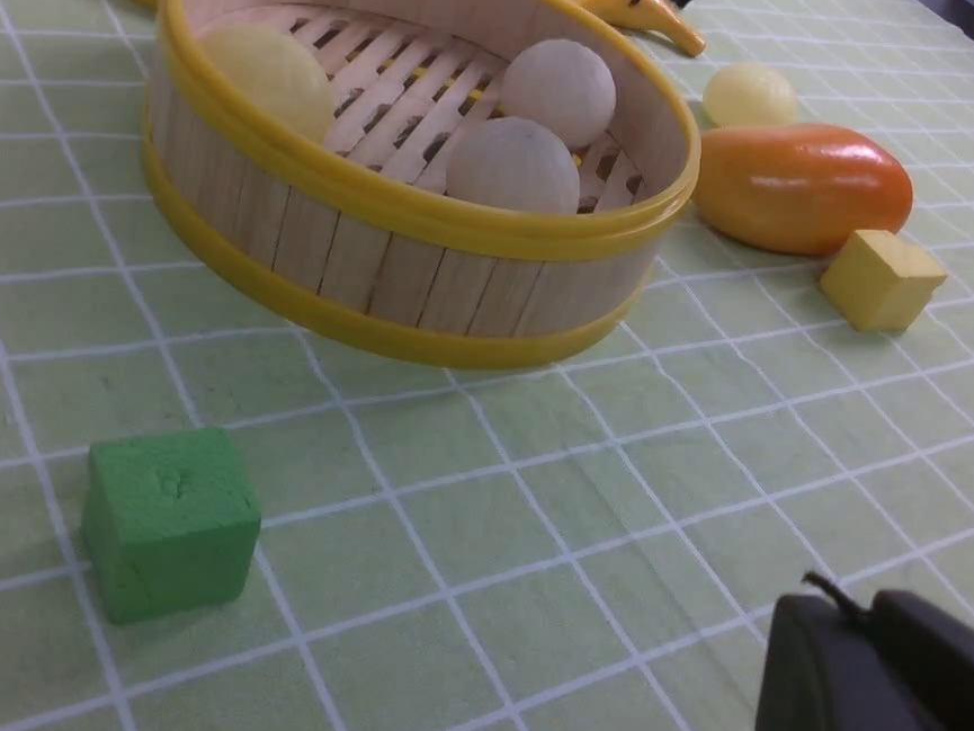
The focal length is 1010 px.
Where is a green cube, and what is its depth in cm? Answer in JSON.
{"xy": [172, 510], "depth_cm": 24.9}
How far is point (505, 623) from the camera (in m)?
0.299
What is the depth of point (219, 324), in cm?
34.8
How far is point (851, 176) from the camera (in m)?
0.488
